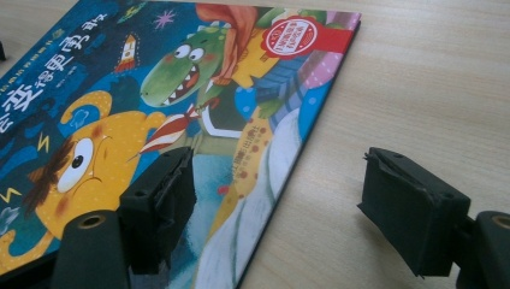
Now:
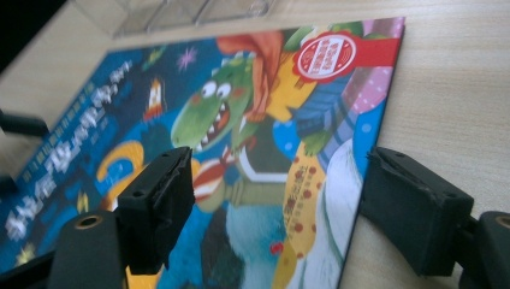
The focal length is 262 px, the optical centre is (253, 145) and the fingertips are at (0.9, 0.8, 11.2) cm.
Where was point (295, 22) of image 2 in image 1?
[271, 3]
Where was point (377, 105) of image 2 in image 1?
[324, 83]
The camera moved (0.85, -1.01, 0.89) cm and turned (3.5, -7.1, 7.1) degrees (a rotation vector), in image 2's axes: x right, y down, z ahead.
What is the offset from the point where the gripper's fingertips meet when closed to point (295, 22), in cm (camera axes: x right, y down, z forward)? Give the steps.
Same point in image 1: (271, 3)
Lens distortion: small
Without the rotation = (271, 3) rotated by (-3.5, 7.1, -7.1) degrees = (286, 18)
Parallax in x = 286 − 295 = -9 px, too small to triangulate
Depth by eye ≈ 18.9 cm
Right of the camera = (x − centre x) × depth ÷ focal length = (295 − 253) × 18.9 ÷ 262 = 3.0 cm
Down from the camera = (y − centre y) × depth ÷ focal length = (22 − 145) × 18.9 ÷ 262 = -8.9 cm
From the fingertips = (right, down, depth) − fingertips = (3.0, -8.9, 18.9) − (0.9, 0.8, 11.2) = (2.1, -9.7, 7.7) cm
If I closed now, would that point be between the fingertips? no
